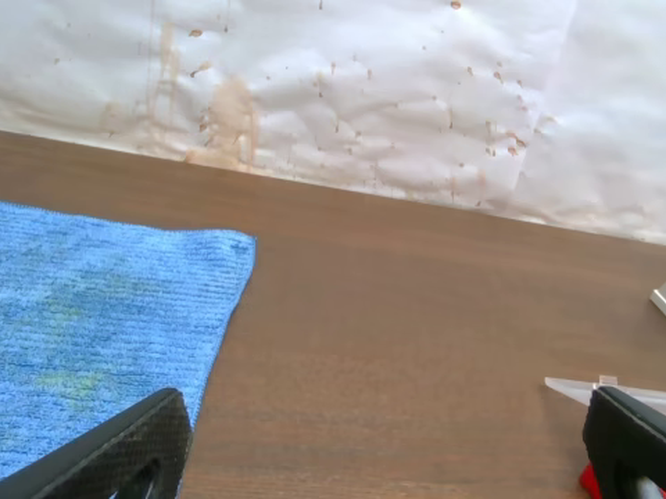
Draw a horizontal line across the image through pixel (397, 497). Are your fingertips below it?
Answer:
no
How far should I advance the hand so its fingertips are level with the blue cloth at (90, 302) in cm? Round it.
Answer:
20 centimetres
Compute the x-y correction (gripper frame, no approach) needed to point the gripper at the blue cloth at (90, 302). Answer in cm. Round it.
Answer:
left 23 centimetres and down 11 centimetres
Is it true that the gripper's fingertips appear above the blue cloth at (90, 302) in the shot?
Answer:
no
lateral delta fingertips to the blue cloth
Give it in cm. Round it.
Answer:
left 23 centimetres
